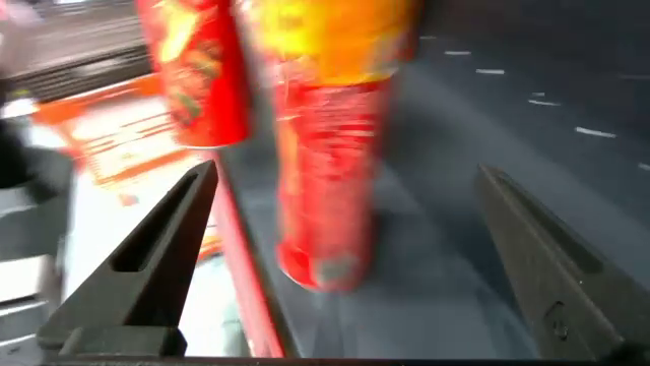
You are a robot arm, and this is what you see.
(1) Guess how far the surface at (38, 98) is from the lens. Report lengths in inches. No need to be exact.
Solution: Its depth is about 26 in.
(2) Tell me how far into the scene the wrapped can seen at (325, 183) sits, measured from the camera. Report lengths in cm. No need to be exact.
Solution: Roughly 20 cm from the viewpoint.
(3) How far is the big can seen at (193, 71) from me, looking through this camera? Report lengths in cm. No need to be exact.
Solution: It's roughly 24 cm from the lens.
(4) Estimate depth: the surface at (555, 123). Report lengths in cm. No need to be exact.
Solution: Around 31 cm.
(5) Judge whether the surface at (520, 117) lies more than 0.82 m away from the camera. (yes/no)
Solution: No.
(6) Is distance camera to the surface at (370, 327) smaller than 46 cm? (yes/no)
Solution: Yes.
